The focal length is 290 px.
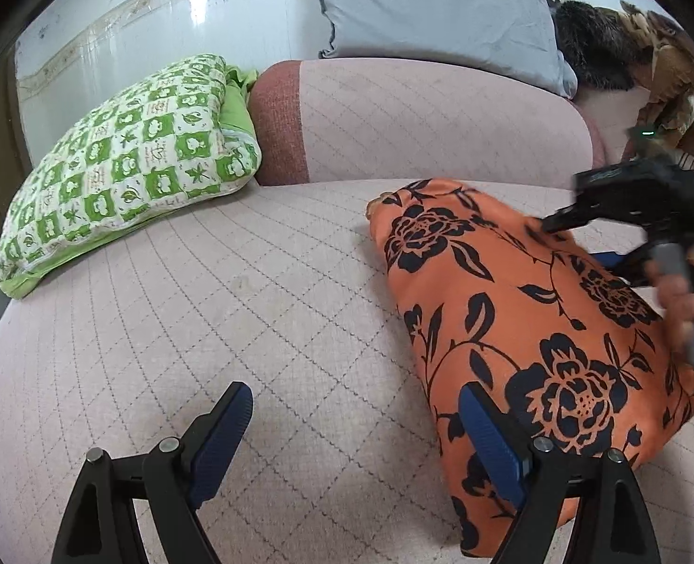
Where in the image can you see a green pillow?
[120, 162]

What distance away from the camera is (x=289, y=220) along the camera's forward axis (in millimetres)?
325

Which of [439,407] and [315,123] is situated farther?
[315,123]

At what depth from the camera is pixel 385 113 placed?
0.398 m

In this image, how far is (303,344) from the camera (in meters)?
0.195

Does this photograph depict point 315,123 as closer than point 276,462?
No

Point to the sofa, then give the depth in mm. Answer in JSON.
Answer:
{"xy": [214, 322], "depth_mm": 211}

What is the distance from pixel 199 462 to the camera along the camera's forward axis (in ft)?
0.200

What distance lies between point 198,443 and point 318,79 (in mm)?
498

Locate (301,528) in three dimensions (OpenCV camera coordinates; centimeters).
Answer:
(-2.5, 12.4, 10.6)

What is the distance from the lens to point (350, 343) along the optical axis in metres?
0.195

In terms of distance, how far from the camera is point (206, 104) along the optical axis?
0.292 meters

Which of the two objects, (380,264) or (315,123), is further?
(315,123)

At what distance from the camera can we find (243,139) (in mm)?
345

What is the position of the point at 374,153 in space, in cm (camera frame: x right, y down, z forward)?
(4.2, -20.4, 42.7)

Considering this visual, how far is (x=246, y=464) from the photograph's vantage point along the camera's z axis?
132 millimetres

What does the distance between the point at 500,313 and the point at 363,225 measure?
0.673ft

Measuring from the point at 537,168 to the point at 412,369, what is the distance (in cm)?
50.9

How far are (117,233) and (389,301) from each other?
365mm
